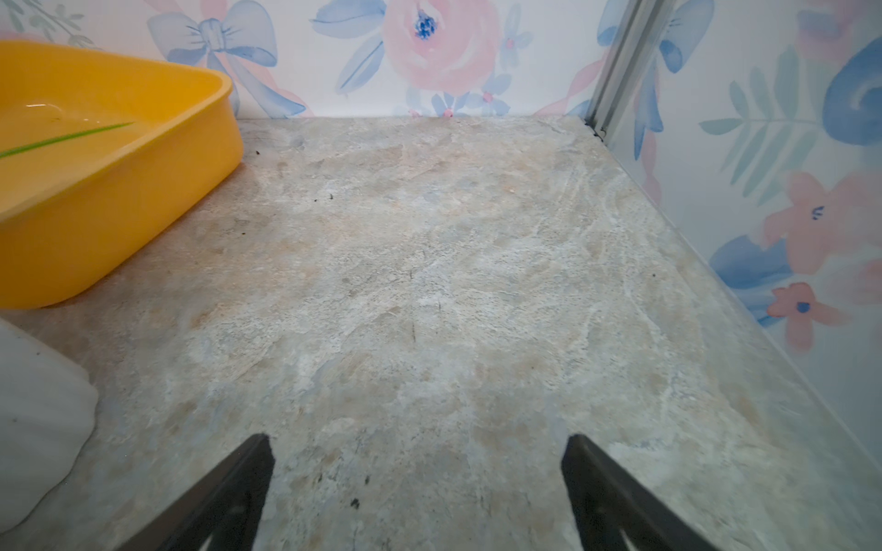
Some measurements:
The approach depth from the fingertips to the yellow box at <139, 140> is about 18.1 cm.
Aligning the fingers with the yellow box, as seen in the wrist camera, takes a vertical move of 6.9 cm up.
The forward distance from the fingertips along the gripper's axis to the long leaf at <751, 150> is 21.5 cm.
Taken left-right from the claw, the yellow box is located 21.1 cm left.
The lateral offset of the long leaf at <751, 150> from the gripper fingertips is 27.5 cm right.
From the hand camera's perspective, the long leaf at <751, 150> is offset from the gripper centerline by 6.0 cm up.
